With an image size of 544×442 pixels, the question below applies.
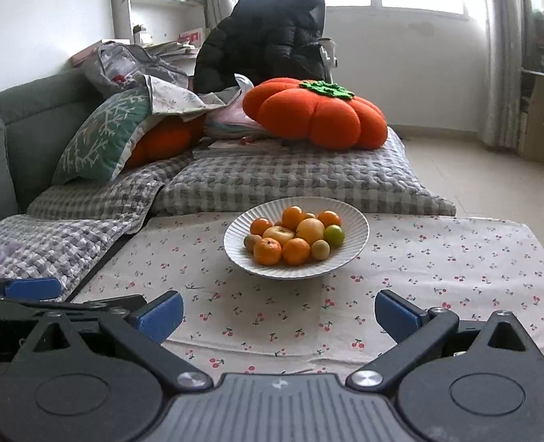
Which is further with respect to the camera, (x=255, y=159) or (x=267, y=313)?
(x=255, y=159)

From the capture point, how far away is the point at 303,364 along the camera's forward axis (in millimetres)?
281

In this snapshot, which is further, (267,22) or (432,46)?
(432,46)

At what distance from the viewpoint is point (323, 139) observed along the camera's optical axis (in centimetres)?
61.5

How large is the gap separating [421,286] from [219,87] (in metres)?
1.165

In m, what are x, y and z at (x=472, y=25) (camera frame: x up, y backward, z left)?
(1.579, -1.565, -1.596)

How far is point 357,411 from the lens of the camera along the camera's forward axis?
0.150 feet

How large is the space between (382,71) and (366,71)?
5.09 inches

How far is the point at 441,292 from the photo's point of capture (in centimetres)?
33.6

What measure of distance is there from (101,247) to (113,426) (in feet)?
1.698

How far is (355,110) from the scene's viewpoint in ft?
2.053

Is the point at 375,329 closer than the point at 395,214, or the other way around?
the point at 375,329

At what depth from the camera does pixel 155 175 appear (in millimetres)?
664

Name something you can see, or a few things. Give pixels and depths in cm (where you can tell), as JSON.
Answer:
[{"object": "big orange pumpkin pillow", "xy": [313, 117], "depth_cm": 60.5}, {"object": "green sofa", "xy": [10, 145]}]

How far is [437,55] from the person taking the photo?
5.946 ft

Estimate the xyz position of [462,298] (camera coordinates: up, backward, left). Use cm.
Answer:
(-10.1, -31.8, -24.8)

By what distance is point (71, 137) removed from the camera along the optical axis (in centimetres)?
84.7

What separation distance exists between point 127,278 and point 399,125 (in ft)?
7.838
